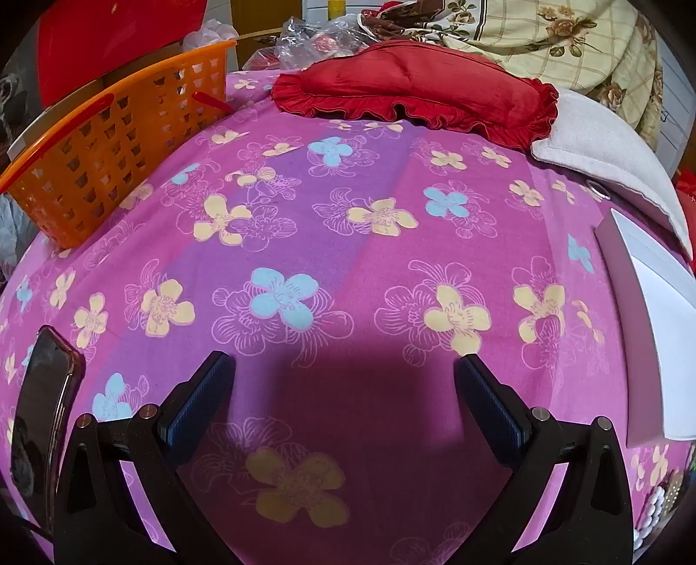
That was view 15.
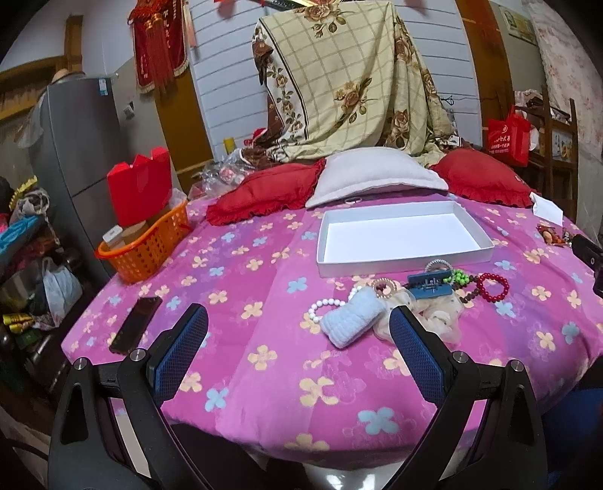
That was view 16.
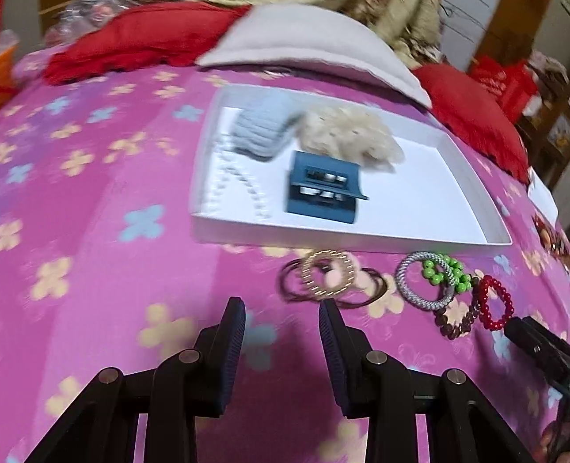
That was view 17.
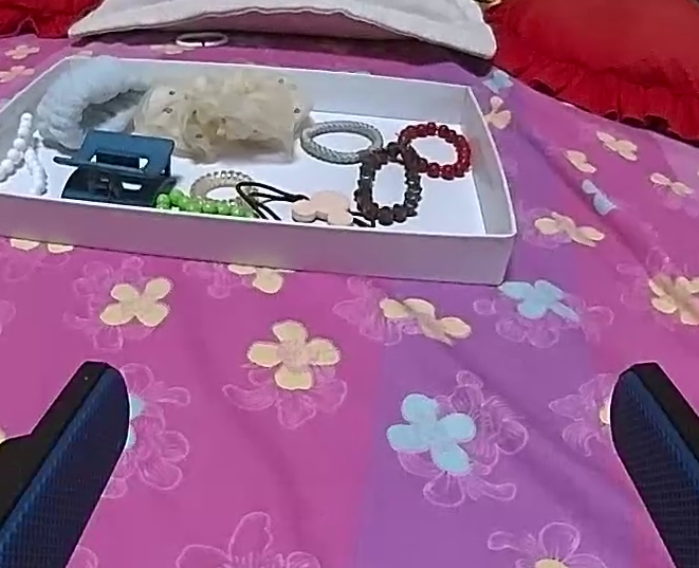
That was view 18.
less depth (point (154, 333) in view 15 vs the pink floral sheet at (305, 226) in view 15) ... Point (154, 333) in view 15
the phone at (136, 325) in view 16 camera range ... 366mm
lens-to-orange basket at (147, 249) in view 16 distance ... 504mm
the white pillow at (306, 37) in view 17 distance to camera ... 375mm
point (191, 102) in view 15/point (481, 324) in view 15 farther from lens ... Point (191, 102) in view 15
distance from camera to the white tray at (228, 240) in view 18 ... 337mm
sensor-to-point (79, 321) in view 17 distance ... 139mm
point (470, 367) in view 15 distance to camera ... 97mm
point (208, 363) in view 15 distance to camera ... 97mm
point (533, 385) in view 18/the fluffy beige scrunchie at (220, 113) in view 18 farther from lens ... The fluffy beige scrunchie at (220, 113) in view 18
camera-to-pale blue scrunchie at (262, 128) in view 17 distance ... 233mm
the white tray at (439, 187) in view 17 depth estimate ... 312mm
